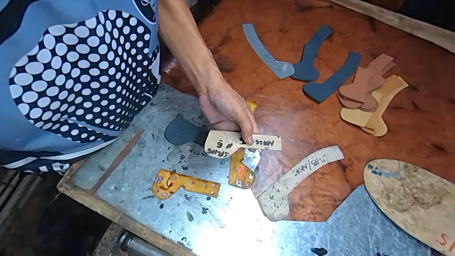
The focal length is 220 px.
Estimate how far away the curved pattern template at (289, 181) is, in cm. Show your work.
Endpoints: (265, 215), (335, 145)
True size ≈ 19.7 cm
Size in the image = sqrt((335 - 265)^2 + (215 - 145)^2) = 99 px
Depth = focal length * true size / size in the image = 220 * 19.7 / 99 = 43.8 cm
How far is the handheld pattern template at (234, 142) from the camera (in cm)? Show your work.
Endpoints: (204, 143), (281, 148)
True size ≈ 12.9 cm
Size in the image = sqrt((281 - 204)^2 + (148 - 143)^2) = 77 px
Depth = focal length * true size / size in the image = 220 * 12.9 / 77 = 36.9 cm
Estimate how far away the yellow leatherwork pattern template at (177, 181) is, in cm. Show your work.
Endpoints: (153, 181), (216, 197)
True size ≈ 12.0 cm
Size in the image = sqrt((216 - 153)^2 + (197 - 181)^2) = 65 px
Depth = focal length * true size / size in the image = 220 * 12.0 / 65 = 40.6 cm
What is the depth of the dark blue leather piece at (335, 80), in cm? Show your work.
Endpoints: (306, 95), (361, 56)
True size ≈ 17.0 cm
Size in the image = sqrt((361 - 306)^2 + (95 - 56)^2) = 67 px
Depth = focal length * true size / size in the image = 220 * 17.0 / 67 = 55.8 cm
